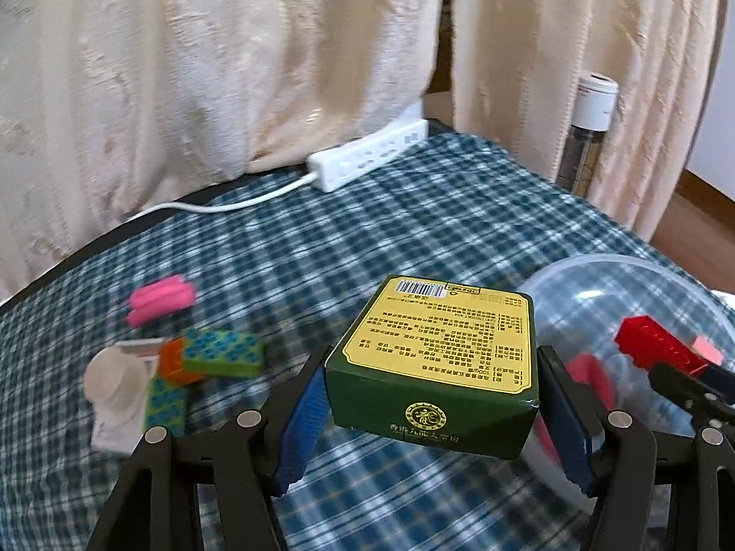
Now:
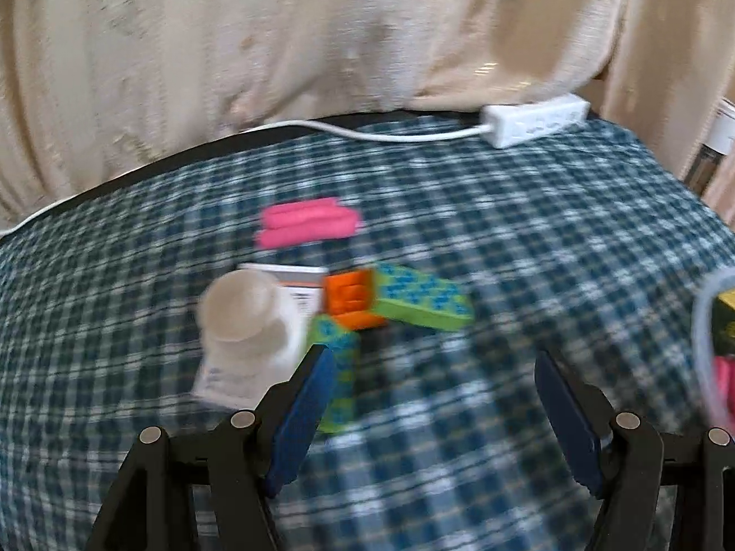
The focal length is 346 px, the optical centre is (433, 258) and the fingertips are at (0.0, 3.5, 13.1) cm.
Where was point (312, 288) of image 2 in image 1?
[155, 355]
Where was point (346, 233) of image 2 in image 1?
[187, 304]
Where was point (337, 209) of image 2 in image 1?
[179, 285]
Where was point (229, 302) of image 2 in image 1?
[99, 375]
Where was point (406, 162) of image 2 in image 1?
[243, 227]
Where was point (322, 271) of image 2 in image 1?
[161, 340]
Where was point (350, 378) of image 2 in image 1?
[181, 422]
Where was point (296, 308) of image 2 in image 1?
[145, 372]
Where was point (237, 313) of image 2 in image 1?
[104, 383]
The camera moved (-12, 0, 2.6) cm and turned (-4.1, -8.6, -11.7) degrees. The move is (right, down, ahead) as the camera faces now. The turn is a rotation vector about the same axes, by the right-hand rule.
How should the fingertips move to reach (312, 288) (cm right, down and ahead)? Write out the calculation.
In image 1: (155, 355)
Lens distortion: too large to triangulate
Depth by eye ≈ 20.6 cm
Right of the camera ≈ -7.5 cm
Down from the camera ≈ 1.9 cm
Offset = (right, down, depth) − fingertips = (-7.5, 1.9, 20.6) − (0.0, 3.5, 13.1) = (-7.5, -1.6, 7.5) cm
Between the fingers? no
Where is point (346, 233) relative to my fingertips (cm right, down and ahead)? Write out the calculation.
In image 1: (187, 304)
Lens distortion: too large to triangulate
Depth by eye ≈ 25.6 cm
Right of the camera ≈ -6.6 cm
Down from the camera ≈ -1.9 cm
Offset = (right, down, depth) − fingertips = (-6.6, -1.9, 25.6) − (0.0, 3.5, 13.1) = (-6.6, -5.4, 12.5) cm
Between the fingers? no
